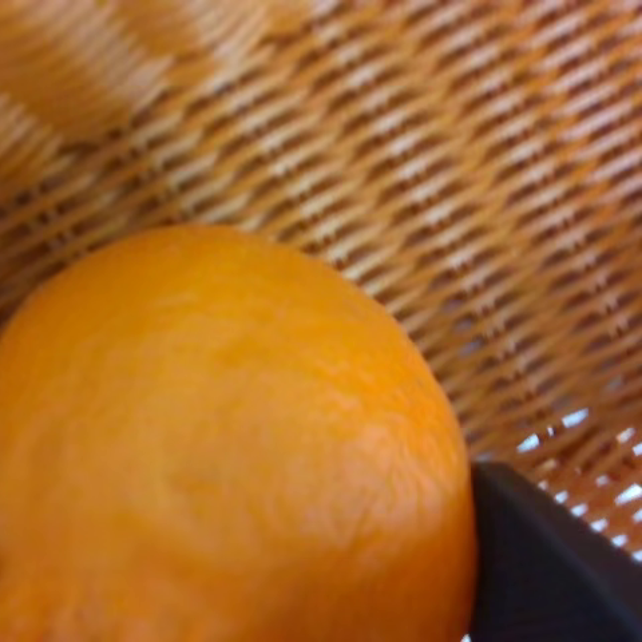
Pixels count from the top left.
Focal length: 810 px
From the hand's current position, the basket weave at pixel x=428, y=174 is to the right.
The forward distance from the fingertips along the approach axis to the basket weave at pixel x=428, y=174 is 47 mm.
